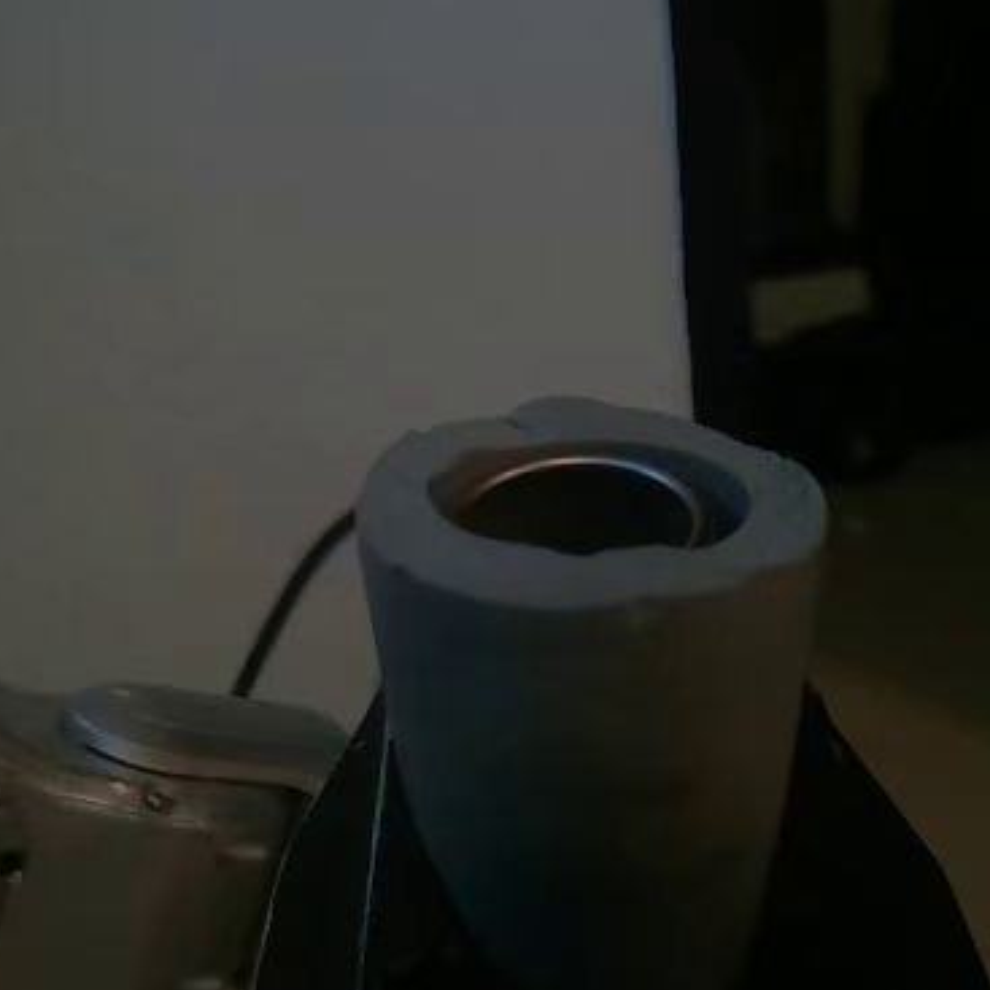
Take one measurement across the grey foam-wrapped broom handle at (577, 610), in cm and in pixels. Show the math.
Actual size ~ 3.9 cm
Edge pixels: (519, 986), (609, 405)
Size in pixels = sqrt((609 - 519)**2 + (986 - 405)**2) = 588 px
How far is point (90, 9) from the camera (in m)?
0.50
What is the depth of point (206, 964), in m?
0.20
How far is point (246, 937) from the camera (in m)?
0.21
